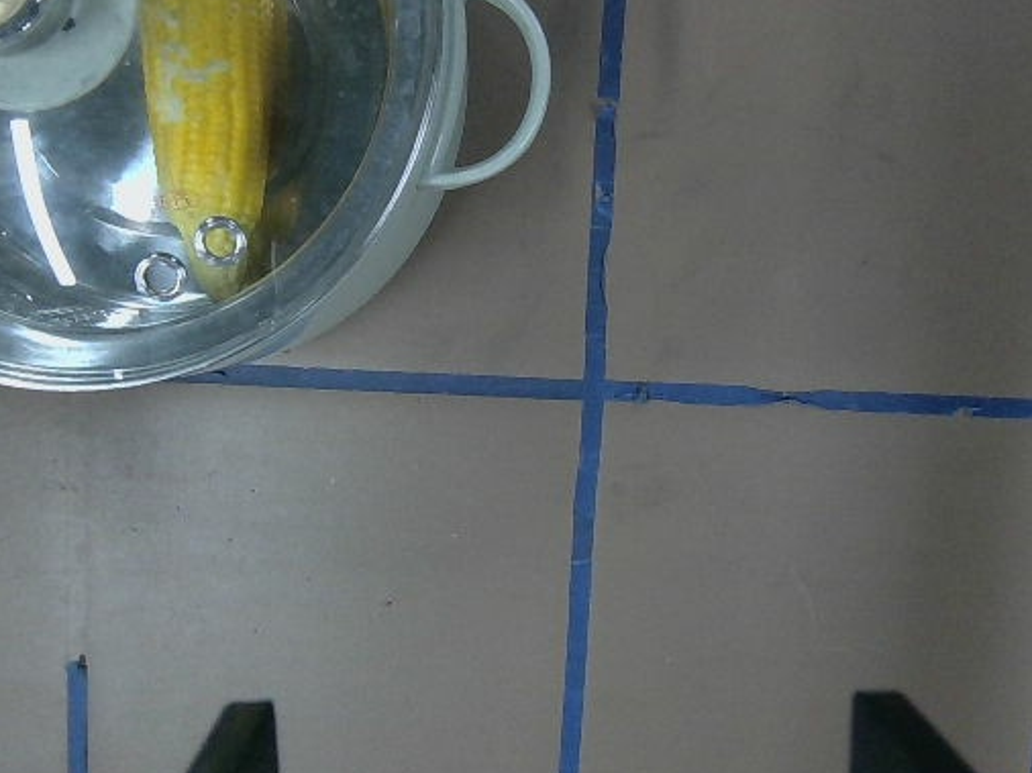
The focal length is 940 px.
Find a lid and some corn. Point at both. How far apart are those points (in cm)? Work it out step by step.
Lid: at (64, 162), depth ~ 37.2 cm
Corn: at (209, 27), depth ~ 34.2 cm
Gap across the image ~ 7.9 cm
Depth gap = 37.2 - 34.2 = 3.0 cm
Distance = sqrt(gap across the image**2 + depth gap**2) = sqrt(7.9**2 + 3.0**2) = 8.5 cm
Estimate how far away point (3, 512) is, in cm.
45.9
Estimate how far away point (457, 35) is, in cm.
32.0
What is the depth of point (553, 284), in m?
0.447
